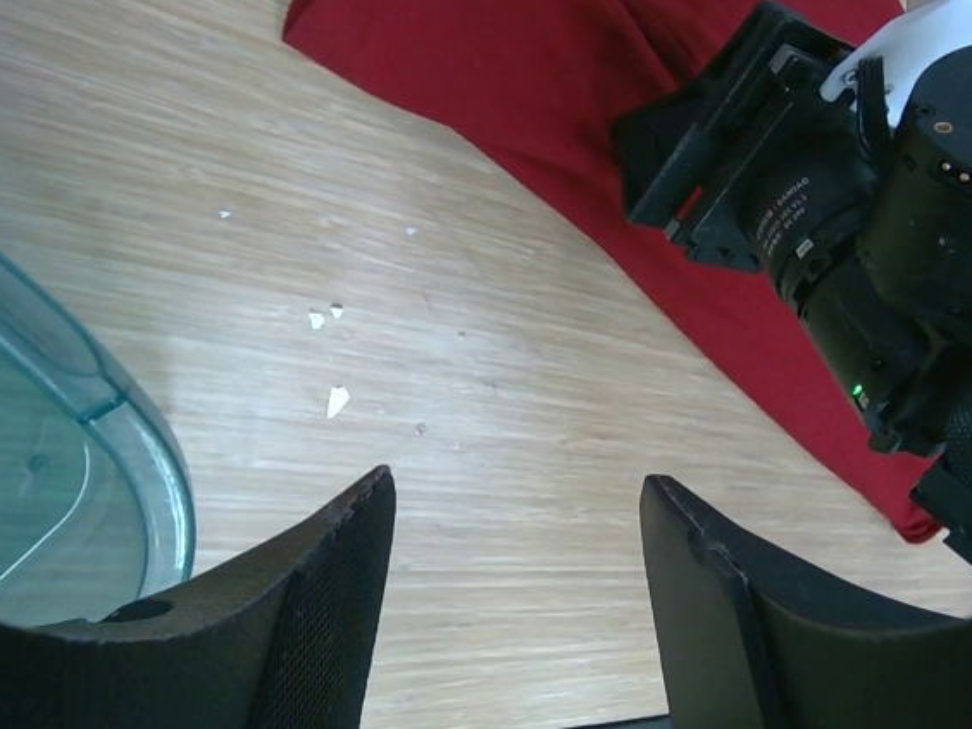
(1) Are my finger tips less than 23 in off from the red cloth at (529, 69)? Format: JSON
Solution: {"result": true}
